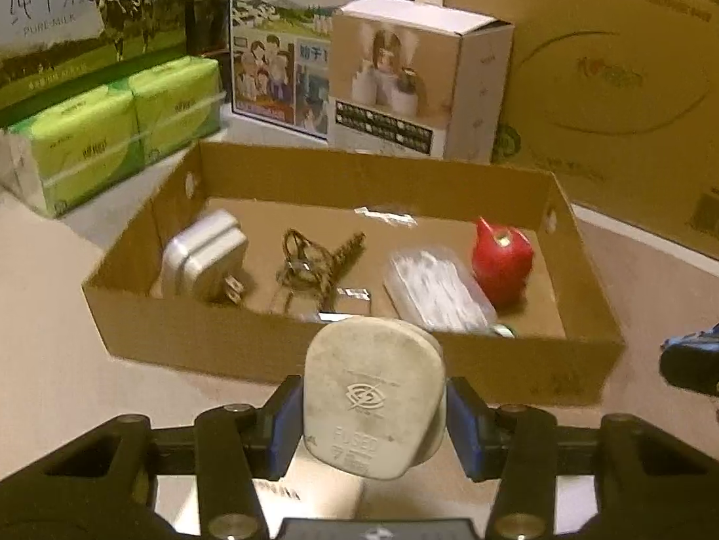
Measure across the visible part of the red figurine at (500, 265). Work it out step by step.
Actual size ≈ 4.4 cm
Endpoints: (471, 262), (531, 270)
Size in the image = sqrt((531 - 471)^2 + (270 - 262)^2) = 61 px
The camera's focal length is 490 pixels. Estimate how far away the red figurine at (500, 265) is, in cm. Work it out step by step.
Distance from the camera = focal length * actual size / size in the image = 490 * 4.4 / 61 = 35.3 cm
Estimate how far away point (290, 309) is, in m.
0.351
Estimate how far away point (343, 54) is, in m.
0.420
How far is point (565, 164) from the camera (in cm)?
49.7
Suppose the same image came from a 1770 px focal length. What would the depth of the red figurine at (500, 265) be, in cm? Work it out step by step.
Distance from the camera = focal length * actual size / size in the image = 1770 * 4.4 / 61 = 127.7 cm
